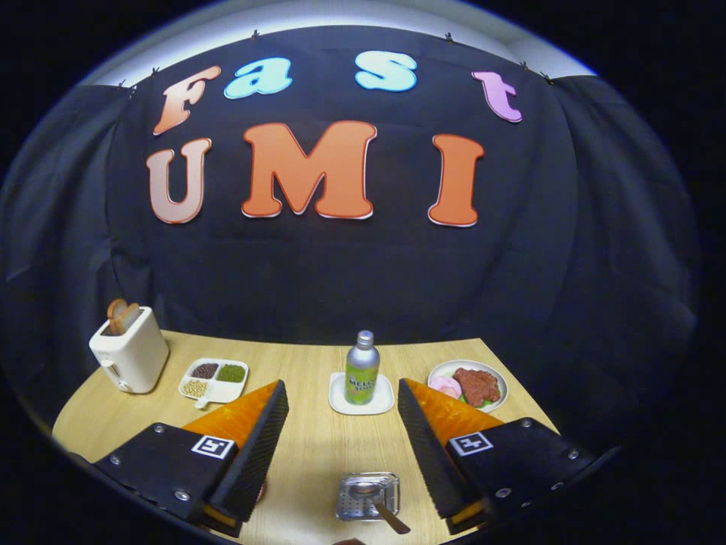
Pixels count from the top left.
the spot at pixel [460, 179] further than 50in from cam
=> no
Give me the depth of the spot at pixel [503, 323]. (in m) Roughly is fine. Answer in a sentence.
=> In camera coordinates, the spot at pixel [503, 323] has a depth of 0.75m.
